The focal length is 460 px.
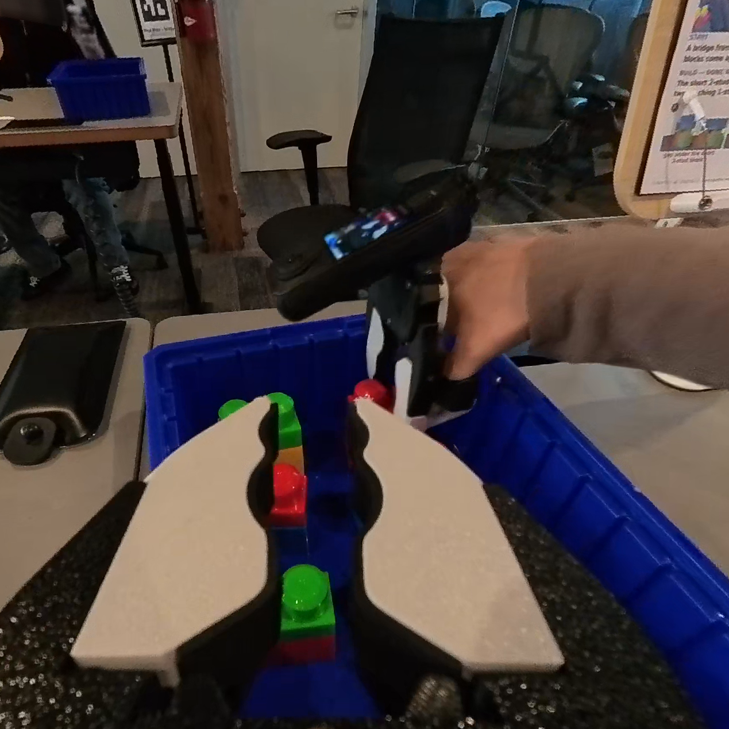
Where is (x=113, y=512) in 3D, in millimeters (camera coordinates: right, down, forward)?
(-47, 28, 79)

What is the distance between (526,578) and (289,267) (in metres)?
0.233

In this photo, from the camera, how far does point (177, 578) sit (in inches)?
2.62

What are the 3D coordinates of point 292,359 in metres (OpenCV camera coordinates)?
(-0.064, -0.002, 0.402)

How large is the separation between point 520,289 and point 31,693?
11.50 inches

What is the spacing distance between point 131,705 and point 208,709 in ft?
0.033

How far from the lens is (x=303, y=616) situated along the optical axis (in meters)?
0.229

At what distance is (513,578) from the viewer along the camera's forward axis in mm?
73

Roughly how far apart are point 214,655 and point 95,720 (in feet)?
0.054

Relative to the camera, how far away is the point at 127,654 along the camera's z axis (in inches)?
2.15

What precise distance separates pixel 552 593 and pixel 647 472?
429 millimetres

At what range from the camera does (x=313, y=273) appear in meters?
0.273

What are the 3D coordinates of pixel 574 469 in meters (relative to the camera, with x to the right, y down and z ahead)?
(0.132, 0.070, 0.305)

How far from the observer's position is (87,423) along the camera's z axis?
0.402 meters

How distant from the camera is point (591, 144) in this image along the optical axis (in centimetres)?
364.0

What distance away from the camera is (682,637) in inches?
9.47

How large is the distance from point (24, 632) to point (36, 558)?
0.335m

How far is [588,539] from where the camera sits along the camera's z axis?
0.978ft
